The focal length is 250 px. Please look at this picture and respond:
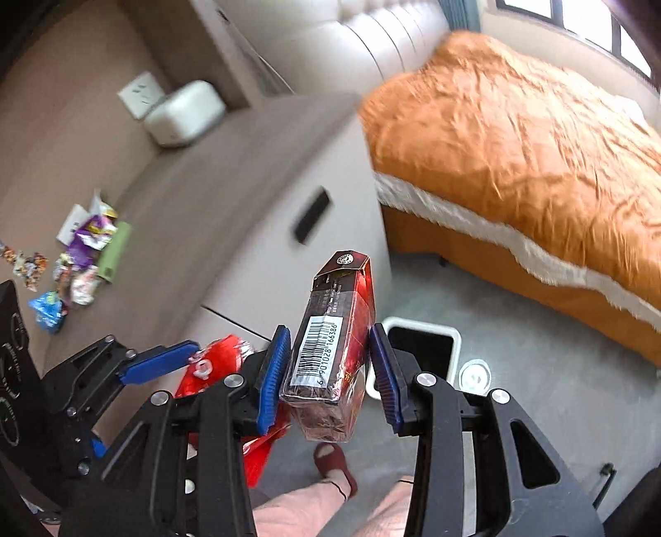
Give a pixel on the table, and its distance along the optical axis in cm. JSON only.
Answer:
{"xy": [231, 215], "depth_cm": 21.9}

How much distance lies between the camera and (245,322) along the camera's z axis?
270 millimetres

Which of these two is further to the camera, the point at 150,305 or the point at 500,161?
the point at 500,161

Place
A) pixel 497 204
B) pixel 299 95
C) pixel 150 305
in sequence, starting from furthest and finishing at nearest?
1. pixel 497 204
2. pixel 299 95
3. pixel 150 305

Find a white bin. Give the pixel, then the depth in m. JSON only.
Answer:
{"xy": [422, 345], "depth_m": 0.623}

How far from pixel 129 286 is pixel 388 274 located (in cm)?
66.3

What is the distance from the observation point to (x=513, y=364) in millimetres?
688

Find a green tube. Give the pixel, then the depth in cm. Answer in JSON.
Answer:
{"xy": [114, 252], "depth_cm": 25.4}

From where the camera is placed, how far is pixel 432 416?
5.8cm

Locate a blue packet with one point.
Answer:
[48, 310]

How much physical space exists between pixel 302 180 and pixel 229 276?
131mm

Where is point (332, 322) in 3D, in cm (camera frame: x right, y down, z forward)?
(0.1, 2.0, 10.0)

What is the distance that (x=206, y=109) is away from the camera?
33.6cm

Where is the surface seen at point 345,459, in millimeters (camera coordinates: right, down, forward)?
(56, 652, 705)

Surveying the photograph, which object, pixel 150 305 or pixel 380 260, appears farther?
pixel 380 260

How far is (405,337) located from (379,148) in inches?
19.89

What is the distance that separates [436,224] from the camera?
0.671 metres

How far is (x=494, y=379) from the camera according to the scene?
691mm

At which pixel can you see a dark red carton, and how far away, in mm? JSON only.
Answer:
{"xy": [333, 351], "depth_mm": 89}

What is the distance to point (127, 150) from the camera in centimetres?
35.9

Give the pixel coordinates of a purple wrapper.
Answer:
(89,240)

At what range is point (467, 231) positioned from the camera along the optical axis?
0.586 metres

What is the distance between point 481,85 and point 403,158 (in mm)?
612
